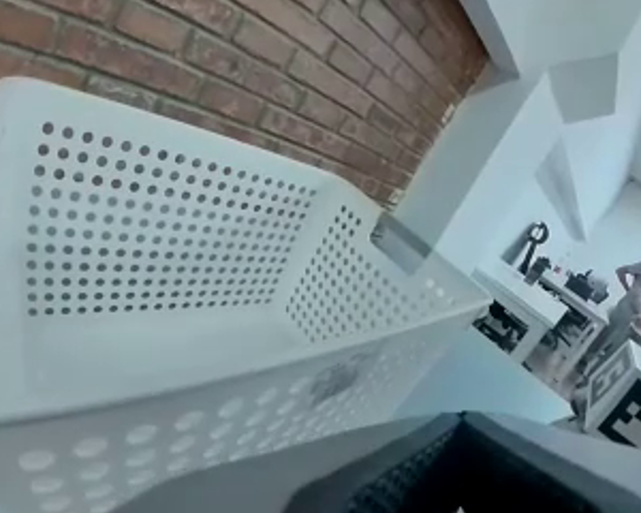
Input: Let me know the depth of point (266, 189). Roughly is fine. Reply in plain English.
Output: Measured from the camera, point (266, 189) is 0.37 m away.
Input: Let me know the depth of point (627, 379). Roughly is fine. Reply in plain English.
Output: Measured from the camera, point (627, 379) is 0.15 m away.
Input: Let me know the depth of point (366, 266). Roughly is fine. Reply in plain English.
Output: Measured from the camera, point (366, 266) is 0.38 m away.
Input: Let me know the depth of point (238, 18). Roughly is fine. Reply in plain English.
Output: Measured from the camera, point (238, 18) is 0.50 m away.
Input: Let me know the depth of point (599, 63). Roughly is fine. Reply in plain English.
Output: Measured from the camera, point (599, 63) is 0.60 m away.
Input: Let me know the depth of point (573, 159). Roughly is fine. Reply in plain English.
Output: Measured from the camera, point (573, 159) is 1.36 m away.
